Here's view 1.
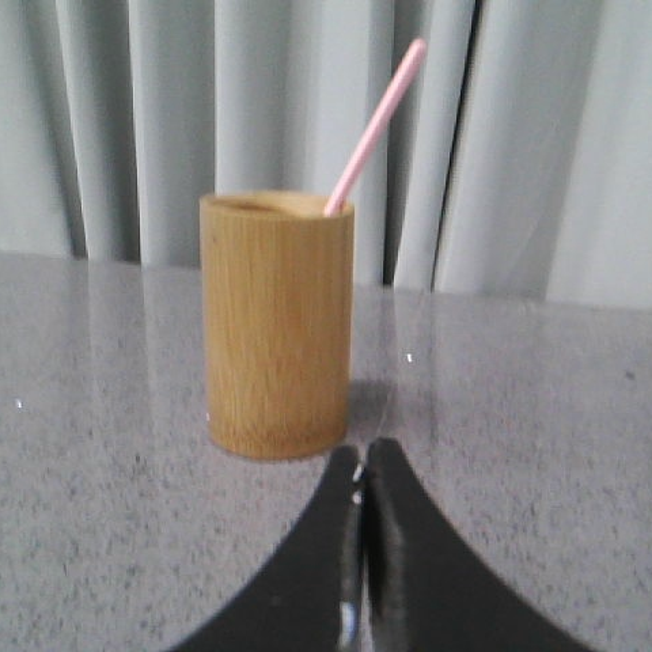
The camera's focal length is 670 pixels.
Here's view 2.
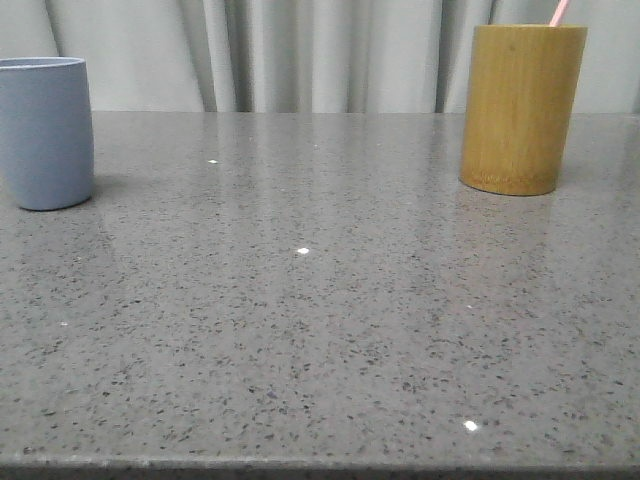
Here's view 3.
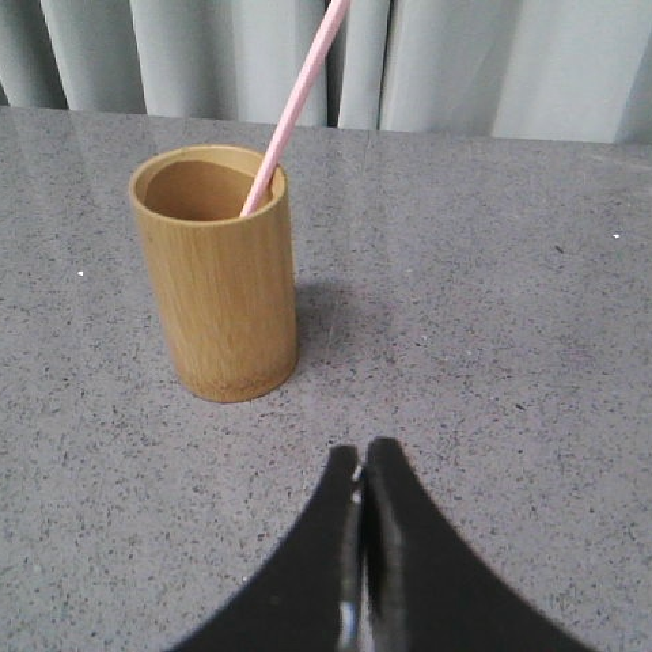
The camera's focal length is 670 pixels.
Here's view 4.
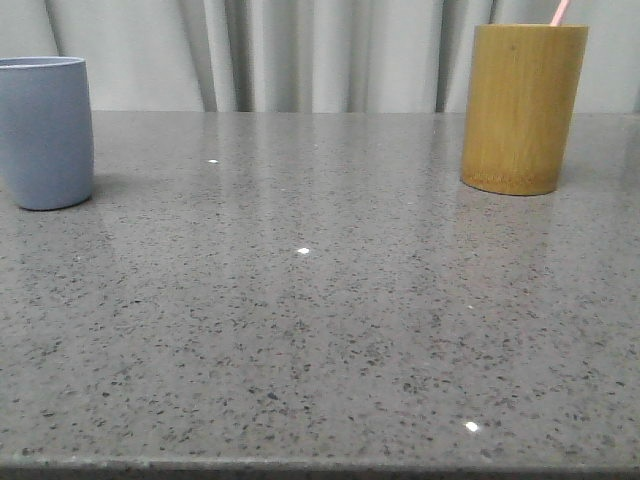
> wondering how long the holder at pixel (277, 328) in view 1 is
I'd say 15.0 cm.
